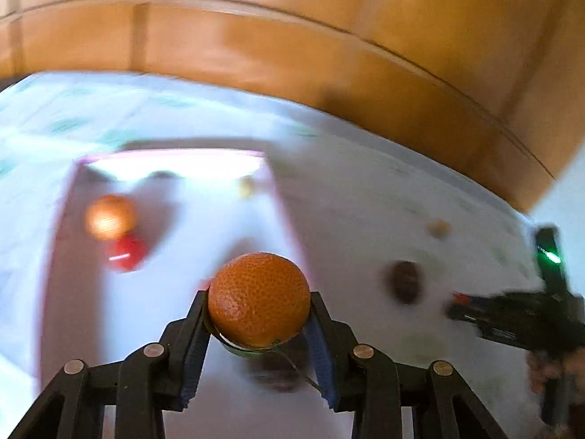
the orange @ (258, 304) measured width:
0.038m
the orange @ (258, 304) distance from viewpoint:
0.093m
